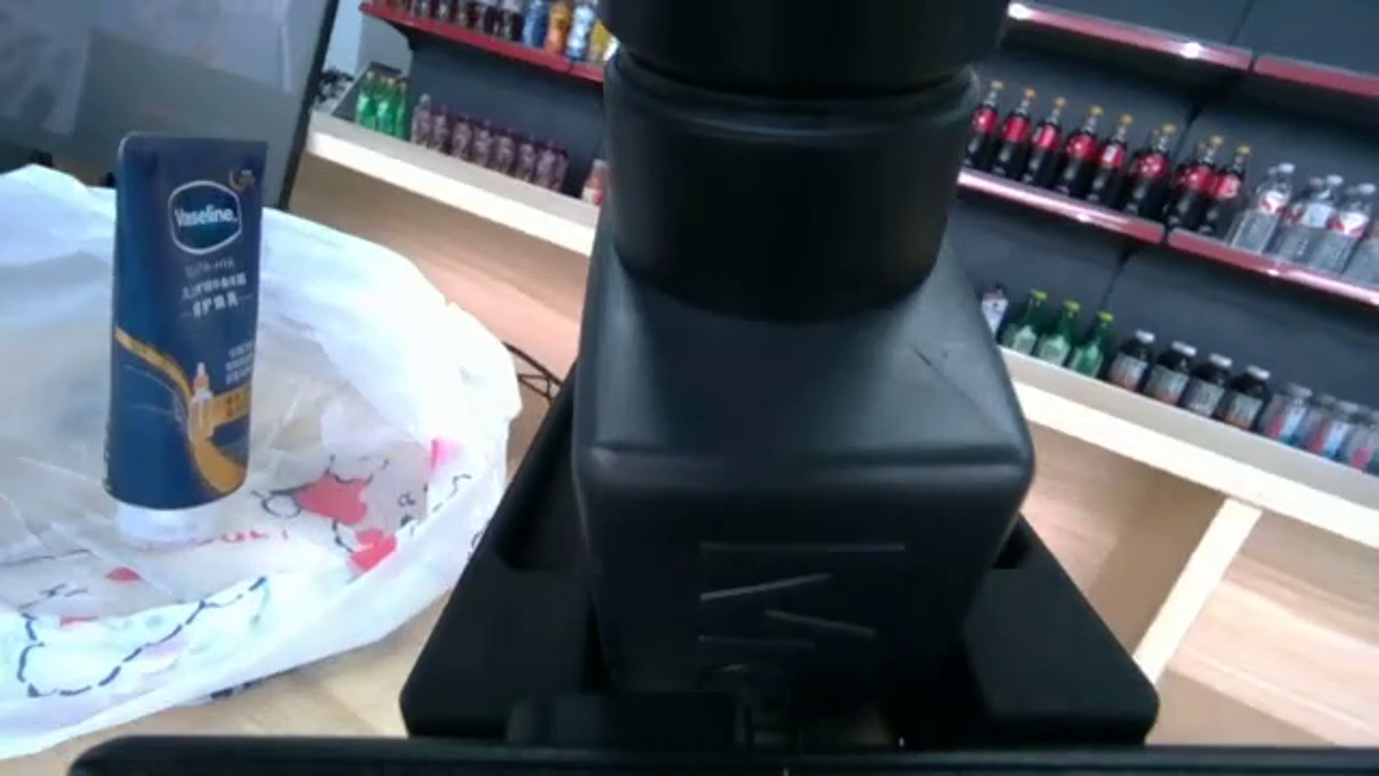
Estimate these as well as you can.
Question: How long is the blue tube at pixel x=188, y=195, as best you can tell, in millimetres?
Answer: 193 millimetres.

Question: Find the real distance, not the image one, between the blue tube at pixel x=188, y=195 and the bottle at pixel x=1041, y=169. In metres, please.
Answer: 1.881 metres.

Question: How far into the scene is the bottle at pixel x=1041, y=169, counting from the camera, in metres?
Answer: 1.751 metres.

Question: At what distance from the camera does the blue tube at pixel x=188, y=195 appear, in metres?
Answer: 0.307 metres.

